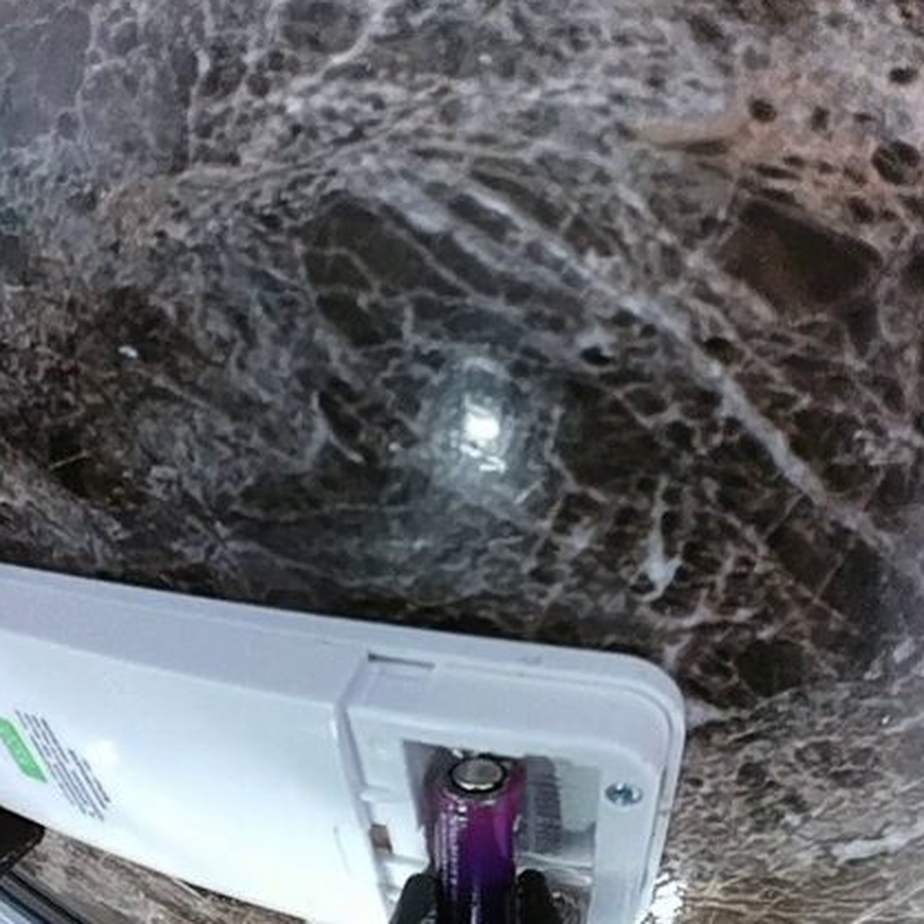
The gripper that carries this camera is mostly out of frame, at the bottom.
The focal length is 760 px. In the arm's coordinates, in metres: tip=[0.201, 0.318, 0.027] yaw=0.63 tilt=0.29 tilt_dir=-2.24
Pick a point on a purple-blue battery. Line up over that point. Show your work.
Purple-blue battery: pixel (479, 792)
Where the gripper would land: (473, 902)
Offset right in the picture ≈ 0.001 m
Offset up in the picture ≈ 0.025 m
Picture right, in the arm's axes = (cos(yaw), sin(yaw)) = (cos(0.63), sin(0.63)) = (0.808, 0.589)
Picture up, in the arm's axes = (-sin(yaw), cos(yaw)) = (-0.589, 0.808)
Move = offset right · picture right + offset up · picture up = 0.001 · (0.808, 0.589) + 0.025 · (-0.589, 0.808) = (-0.014, 0.021) m
Goal = tip + move = (0.201, 0.318) + (-0.014, 0.021) = (0.187, 0.339) m
Distance to move = √((-0.014)² + 0.021²) = 0.025 m
Lined up before moving (within 0.02 m)? 0.025 ≥ 0.02, so no
